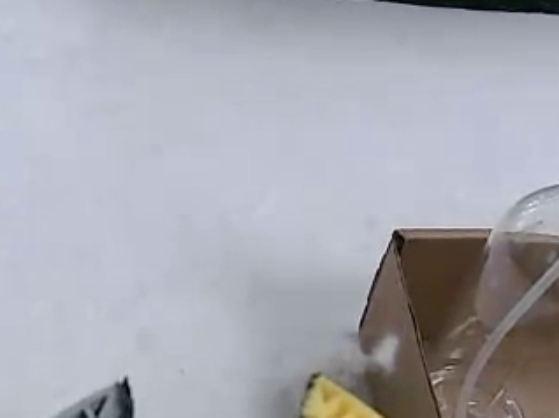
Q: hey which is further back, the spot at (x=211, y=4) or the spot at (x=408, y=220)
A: the spot at (x=211, y=4)
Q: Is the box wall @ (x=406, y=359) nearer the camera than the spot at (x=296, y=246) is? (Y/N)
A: Y
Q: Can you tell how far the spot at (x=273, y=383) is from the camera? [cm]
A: 26.6 cm
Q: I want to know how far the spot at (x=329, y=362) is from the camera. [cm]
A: 27.6 cm
